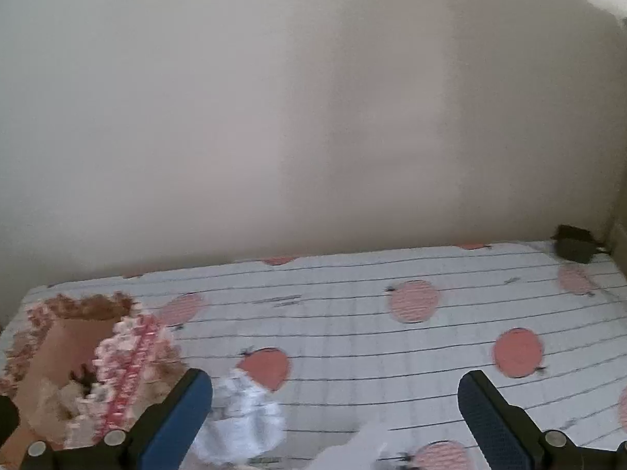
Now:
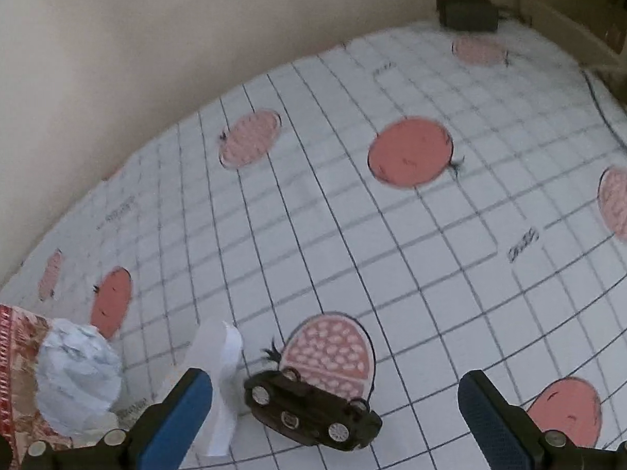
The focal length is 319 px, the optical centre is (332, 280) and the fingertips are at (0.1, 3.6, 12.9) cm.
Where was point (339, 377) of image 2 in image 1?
out of view
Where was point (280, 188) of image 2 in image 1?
[431, 350]
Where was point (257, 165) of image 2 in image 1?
[417, 326]
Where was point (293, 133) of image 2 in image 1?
[446, 312]
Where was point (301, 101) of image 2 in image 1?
[455, 287]
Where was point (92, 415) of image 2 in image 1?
[246, 456]
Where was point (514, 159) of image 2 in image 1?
[576, 372]
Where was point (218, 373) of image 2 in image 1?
[374, 458]
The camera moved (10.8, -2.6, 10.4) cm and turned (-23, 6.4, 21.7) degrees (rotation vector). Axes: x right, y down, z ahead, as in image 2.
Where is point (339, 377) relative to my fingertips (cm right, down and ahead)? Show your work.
Match in image 1: out of view, so can't triangulate
Depth ~ 17.7 cm
Right of the camera = (x - centre x) * depth / focal length = (339 - 332) * 17.7 / 319 = 0.4 cm
Down from the camera = (y - centre y) * depth / focal length = (377 - 280) * 17.7 / 319 = 5.4 cm
From the fingertips = (right, down, depth) - fingertips = (0.4, 5.4, 17.7) - (0.1, 3.6, 12.9) = (0.3, 1.8, 4.8) cm
Between the fingers? no
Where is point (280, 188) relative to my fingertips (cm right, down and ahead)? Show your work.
Match in image 1: (431, 350)
Lens distortion: too large to triangulate
Depth ~ 23.3 cm
Right of the camera ~ -4.0 cm
Down from the camera ~ -7.0 cm
From the fingertips = (right, down, depth) - fingertips = (-4.0, -7.0, 23.3) - (0.1, 3.6, 12.9) = (-4.1, -10.6, 10.4) cm
Between the fingers? no
